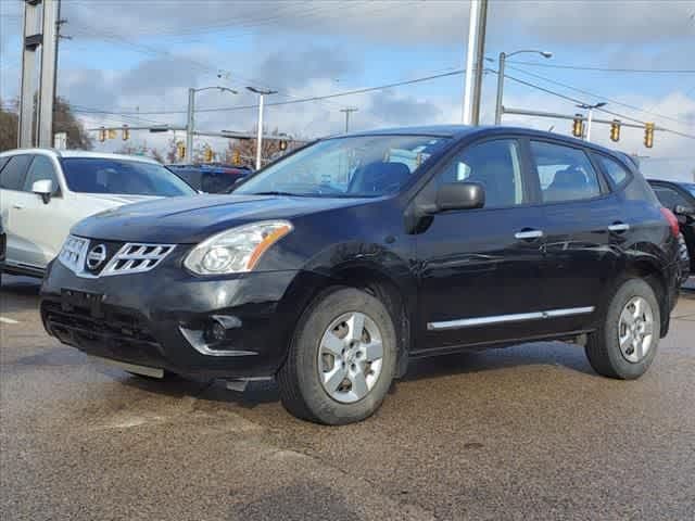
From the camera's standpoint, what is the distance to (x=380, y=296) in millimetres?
4637

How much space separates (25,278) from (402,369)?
319 inches

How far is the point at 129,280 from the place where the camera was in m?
4.13

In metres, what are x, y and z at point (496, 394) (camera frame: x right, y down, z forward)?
(0.97, 0.87, 5.41)

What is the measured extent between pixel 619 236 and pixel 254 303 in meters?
2.97

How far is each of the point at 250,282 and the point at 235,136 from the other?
47.0m

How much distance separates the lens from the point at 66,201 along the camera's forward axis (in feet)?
28.5

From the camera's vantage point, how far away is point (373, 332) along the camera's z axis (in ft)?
14.8

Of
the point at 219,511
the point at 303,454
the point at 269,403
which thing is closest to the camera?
the point at 219,511

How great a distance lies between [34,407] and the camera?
15.6 ft

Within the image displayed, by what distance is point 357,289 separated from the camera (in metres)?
4.52

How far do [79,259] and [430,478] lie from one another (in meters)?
2.22

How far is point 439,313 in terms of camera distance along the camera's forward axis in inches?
190

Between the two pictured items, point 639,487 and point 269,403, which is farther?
point 269,403

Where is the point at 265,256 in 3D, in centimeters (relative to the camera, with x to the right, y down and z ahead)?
(-41, -2, 412)

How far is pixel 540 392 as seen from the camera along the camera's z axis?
5543mm

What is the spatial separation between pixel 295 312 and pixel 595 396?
7.83 ft

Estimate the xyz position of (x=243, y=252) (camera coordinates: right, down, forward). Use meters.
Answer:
(-0.51, -0.04, 4.12)

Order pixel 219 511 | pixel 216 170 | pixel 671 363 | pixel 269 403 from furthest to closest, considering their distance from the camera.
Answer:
pixel 216 170
pixel 671 363
pixel 269 403
pixel 219 511

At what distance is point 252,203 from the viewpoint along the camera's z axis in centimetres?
466

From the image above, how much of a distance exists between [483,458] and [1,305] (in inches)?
254

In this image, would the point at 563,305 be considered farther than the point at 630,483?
Yes
